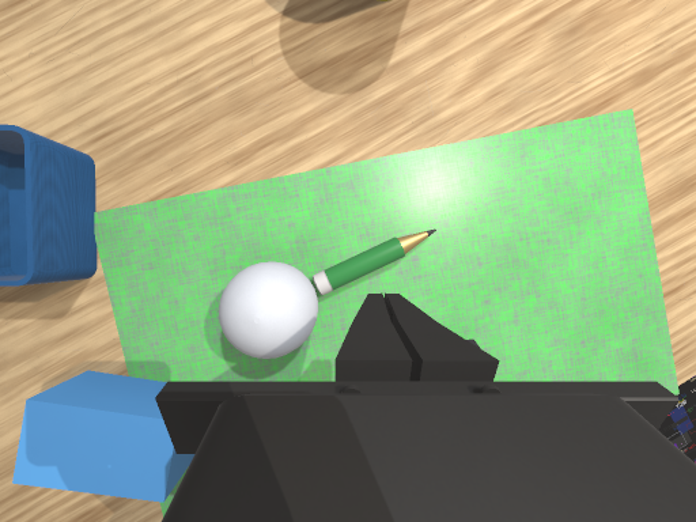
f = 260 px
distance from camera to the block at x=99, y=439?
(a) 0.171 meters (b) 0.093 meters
a
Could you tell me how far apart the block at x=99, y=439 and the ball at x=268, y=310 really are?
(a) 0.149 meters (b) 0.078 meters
a
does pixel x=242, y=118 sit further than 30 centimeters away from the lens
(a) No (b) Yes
a
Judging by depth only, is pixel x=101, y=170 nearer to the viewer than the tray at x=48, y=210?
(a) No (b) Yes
a
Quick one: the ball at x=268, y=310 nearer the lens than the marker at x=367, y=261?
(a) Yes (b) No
a
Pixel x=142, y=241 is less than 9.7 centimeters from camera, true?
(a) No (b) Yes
a
